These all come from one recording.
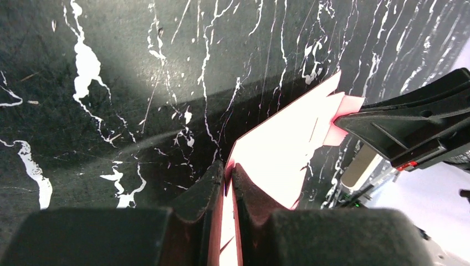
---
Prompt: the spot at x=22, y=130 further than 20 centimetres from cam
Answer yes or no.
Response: No

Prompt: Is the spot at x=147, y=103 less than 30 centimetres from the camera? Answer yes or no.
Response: Yes

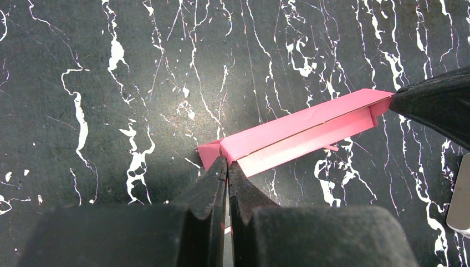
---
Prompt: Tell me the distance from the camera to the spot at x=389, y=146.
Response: 28.8 centimetres or so.

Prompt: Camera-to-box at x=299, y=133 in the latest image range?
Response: It's 16.8 centimetres away.

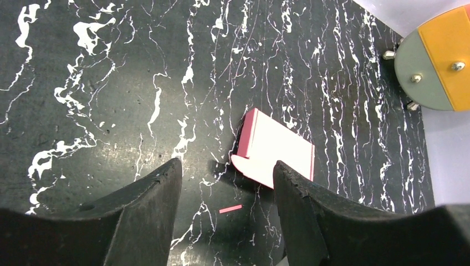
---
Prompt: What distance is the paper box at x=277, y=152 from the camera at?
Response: Its depth is about 34.9 centimetres.

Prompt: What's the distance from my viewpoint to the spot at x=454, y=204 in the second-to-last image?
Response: Roughly 30.3 centimetres.

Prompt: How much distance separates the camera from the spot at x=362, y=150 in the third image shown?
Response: 50.9 centimetres, roughly.

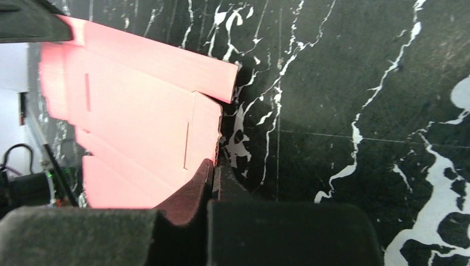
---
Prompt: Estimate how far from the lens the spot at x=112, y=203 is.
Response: Depth: 24.5 centimetres.

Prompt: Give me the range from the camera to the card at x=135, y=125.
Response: Depth: 19.1 centimetres.

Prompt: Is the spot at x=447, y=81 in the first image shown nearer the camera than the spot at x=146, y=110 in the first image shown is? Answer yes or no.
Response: No

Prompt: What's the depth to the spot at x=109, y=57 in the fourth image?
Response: 18.9 centimetres, roughly.

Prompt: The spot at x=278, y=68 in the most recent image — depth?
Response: 13.7 centimetres.

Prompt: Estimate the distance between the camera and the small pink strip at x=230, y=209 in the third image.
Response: About 32.4 centimetres from the camera.

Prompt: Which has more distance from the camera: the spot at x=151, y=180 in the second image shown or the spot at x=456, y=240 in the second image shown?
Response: The more distant is the spot at x=456, y=240 in the second image shown.

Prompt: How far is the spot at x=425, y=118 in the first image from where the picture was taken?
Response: The spot at x=425, y=118 in the first image sits about 22.6 centimetres away.

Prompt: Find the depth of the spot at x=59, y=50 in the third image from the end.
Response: Depth: 19.9 centimetres.

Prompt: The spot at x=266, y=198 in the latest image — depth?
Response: It's about 15.1 centimetres away.

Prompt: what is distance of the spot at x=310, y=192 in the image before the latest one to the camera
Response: Somewhere near 9.1 centimetres.

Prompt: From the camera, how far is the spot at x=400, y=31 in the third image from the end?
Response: The camera is 30.6 centimetres from the spot at x=400, y=31 in the third image from the end.

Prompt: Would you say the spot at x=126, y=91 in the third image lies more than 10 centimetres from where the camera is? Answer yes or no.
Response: Yes

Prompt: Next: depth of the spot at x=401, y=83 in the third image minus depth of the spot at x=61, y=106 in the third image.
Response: 37.1 centimetres farther.

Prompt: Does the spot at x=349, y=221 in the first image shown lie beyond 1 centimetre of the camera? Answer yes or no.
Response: Yes

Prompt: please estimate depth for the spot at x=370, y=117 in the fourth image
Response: Roughly 10.9 centimetres.

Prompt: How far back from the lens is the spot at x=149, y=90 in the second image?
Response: Close to 21.7 centimetres.

